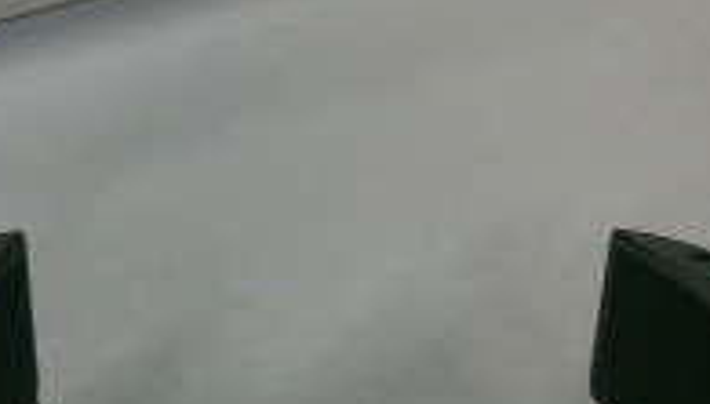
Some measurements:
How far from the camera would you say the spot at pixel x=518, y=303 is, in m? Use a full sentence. Along the camera's viewing axis, the spot at pixel x=518, y=303 is 0.13 meters out.
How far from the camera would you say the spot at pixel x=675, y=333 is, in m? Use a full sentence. Along the camera's viewing axis, the spot at pixel x=675, y=333 is 0.09 meters out.
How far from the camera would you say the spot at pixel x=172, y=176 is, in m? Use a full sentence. Along the camera's viewing axis, the spot at pixel x=172, y=176 is 0.13 meters out.
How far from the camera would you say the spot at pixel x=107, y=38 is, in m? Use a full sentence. Along the camera's viewing axis, the spot at pixel x=107, y=38 is 0.15 meters out.
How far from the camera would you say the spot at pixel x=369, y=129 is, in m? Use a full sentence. Along the camera's viewing axis, the spot at pixel x=369, y=129 is 0.14 meters out.
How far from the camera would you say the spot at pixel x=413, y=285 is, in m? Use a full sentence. Along the camera's viewing axis, the spot at pixel x=413, y=285 is 0.13 meters out.
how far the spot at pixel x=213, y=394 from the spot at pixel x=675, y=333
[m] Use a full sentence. Between the spot at pixel x=213, y=394 and the spot at pixel x=675, y=333, the distance is 0.07 meters.
